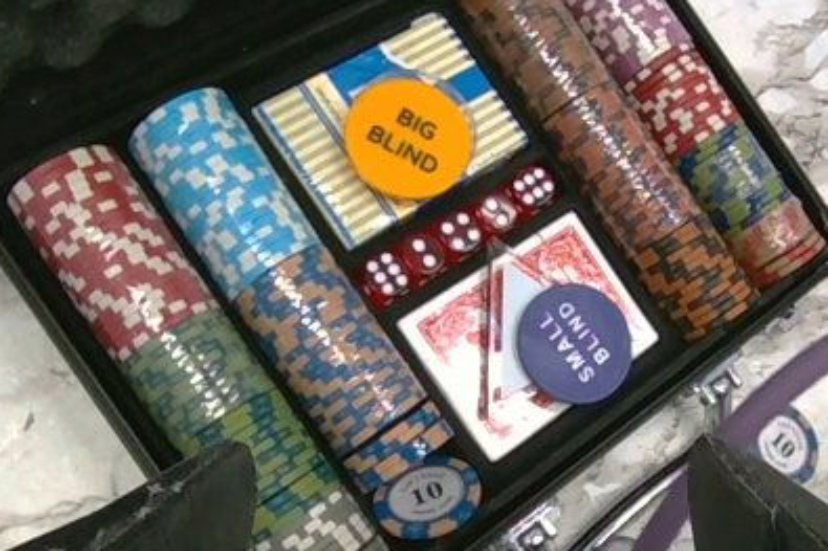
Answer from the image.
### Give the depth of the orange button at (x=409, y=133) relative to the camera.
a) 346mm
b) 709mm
a)

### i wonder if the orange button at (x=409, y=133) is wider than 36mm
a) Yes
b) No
a)

